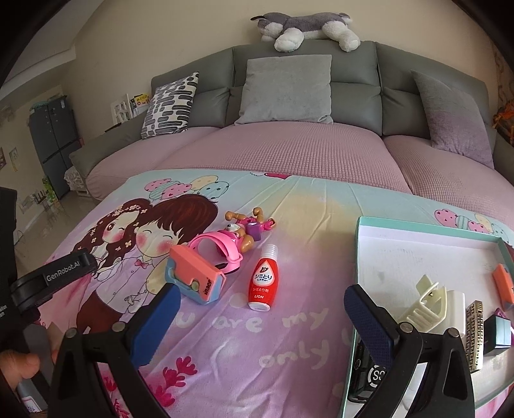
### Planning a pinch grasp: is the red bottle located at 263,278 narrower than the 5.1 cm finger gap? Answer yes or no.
Yes.

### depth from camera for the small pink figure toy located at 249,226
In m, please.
0.231 m.

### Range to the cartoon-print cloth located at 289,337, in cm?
15.6 cm.

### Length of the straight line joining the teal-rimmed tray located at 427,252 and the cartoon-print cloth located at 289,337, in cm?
20.1 cm.

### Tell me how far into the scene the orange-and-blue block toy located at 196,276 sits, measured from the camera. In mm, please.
184 mm.

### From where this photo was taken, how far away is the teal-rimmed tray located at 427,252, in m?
0.185 m.

